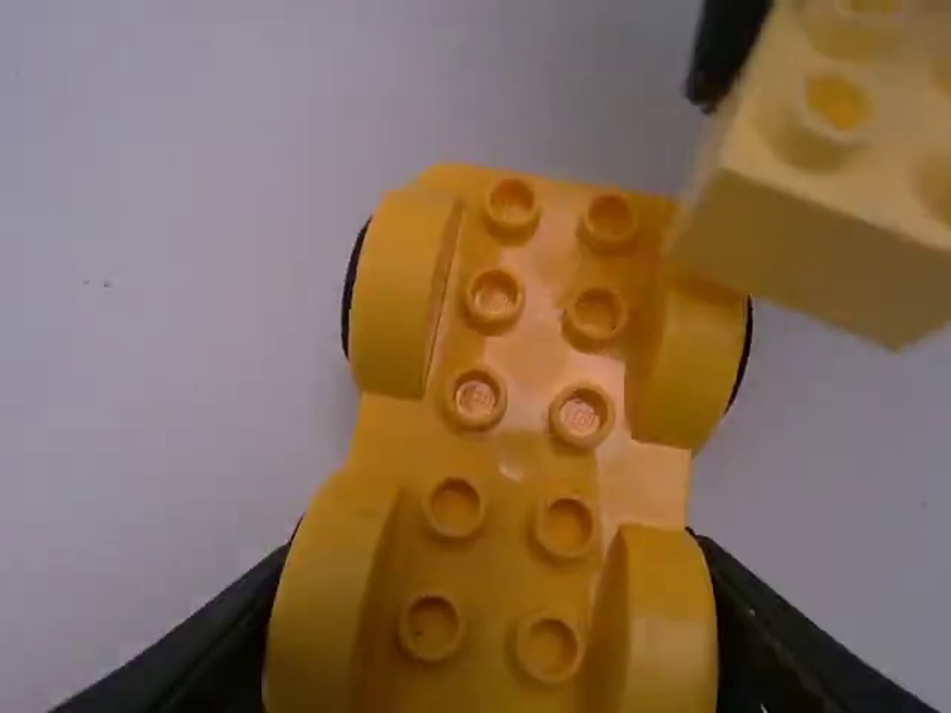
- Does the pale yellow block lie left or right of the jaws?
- That's right.
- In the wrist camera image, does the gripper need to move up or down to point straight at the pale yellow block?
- Up.
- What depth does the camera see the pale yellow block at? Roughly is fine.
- I'd estimate 0.06 meters.
